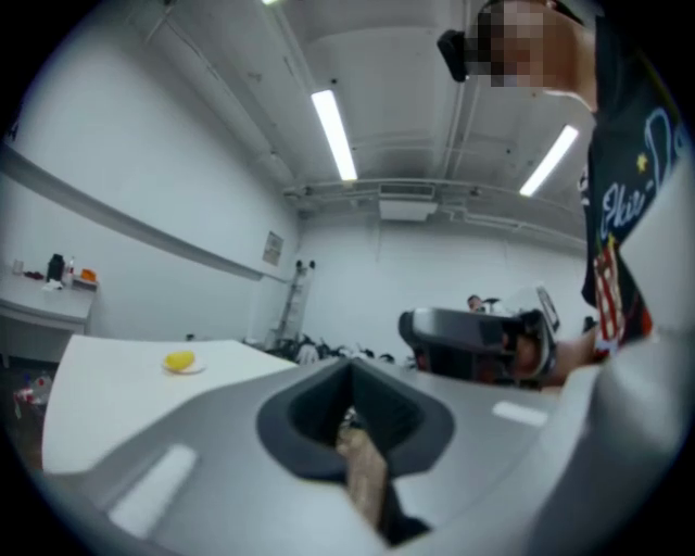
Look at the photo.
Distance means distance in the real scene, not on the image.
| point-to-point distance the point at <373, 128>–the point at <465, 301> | 3.17m |
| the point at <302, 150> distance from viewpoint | 2.18m |
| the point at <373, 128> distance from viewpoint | 1.83m |
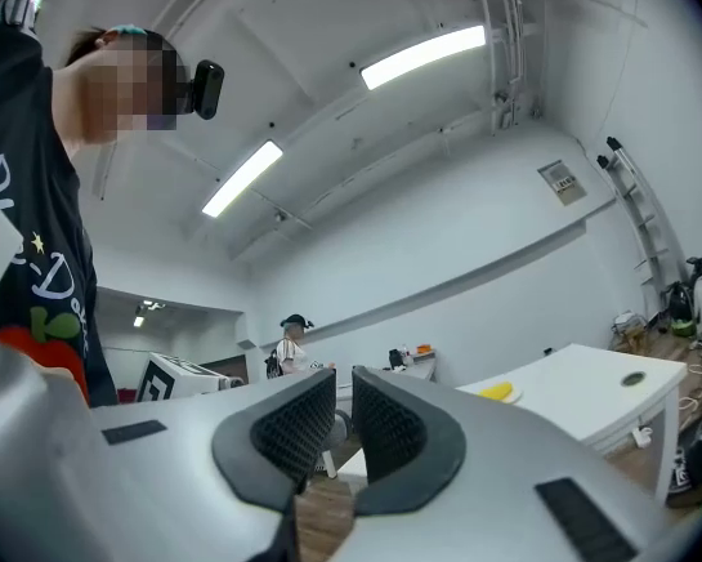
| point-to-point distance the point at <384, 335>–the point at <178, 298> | 2.92m |
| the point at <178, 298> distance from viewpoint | 2.24m |
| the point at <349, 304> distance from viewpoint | 2.50m |
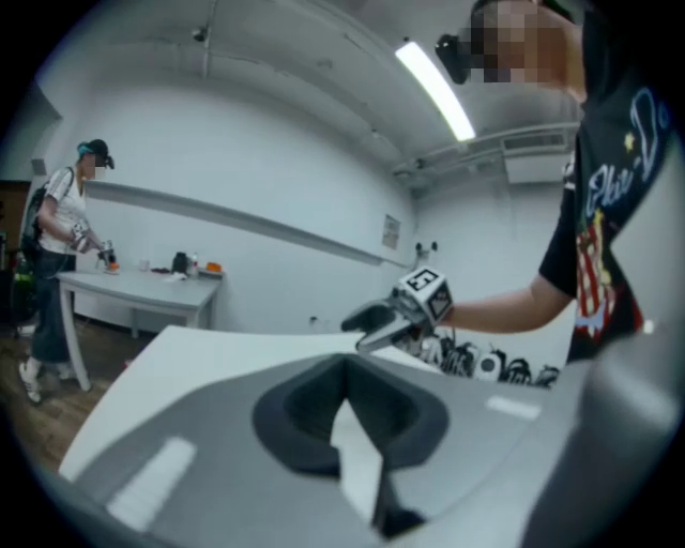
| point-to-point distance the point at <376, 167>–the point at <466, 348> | 3.02m |
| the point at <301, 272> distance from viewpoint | 1.95m |
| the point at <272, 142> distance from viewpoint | 1.46m |
